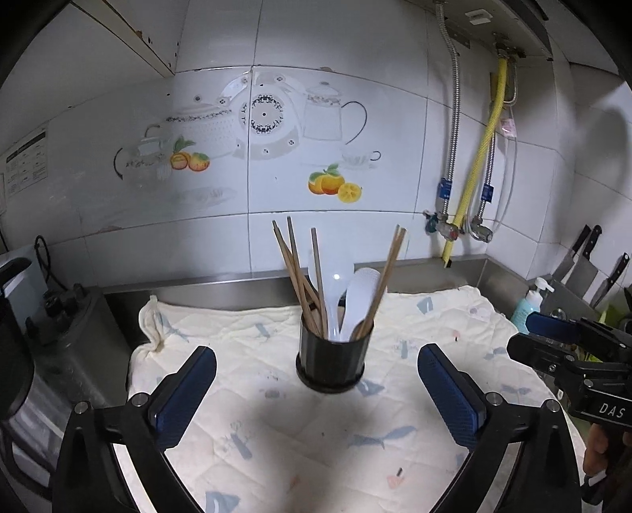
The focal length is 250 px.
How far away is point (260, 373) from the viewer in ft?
1.169

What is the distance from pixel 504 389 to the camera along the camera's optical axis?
0.998ft

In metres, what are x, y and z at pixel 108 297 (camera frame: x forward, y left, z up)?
(0.330, 0.383, -0.066)

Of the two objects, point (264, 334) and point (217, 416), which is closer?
point (217, 416)

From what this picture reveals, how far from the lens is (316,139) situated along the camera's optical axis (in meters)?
0.371

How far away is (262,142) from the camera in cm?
34.9

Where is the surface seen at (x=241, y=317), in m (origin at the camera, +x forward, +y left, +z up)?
(0.423, 0.135, -0.110)

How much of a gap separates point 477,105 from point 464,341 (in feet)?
1.805

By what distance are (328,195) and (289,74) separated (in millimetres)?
221

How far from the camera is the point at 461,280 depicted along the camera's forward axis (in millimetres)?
590

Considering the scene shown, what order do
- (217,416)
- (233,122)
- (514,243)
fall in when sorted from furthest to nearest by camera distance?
(514,243) > (233,122) > (217,416)

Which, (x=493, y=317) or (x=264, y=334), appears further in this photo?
(x=493, y=317)

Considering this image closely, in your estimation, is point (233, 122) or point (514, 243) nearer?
point (233, 122)

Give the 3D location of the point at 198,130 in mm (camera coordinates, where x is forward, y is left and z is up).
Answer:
(310, 177, 195)

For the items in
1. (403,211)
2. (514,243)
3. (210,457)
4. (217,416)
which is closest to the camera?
(210,457)

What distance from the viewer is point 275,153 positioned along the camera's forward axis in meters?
0.363

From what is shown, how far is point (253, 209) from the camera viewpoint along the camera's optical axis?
39.1cm

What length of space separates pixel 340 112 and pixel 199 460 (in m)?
0.554

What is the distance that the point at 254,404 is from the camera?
30.3 centimetres

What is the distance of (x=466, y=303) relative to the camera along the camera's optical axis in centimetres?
54.4

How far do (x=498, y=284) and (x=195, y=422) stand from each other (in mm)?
769

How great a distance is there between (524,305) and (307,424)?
1.813 feet

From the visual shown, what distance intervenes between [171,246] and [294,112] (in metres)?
0.298
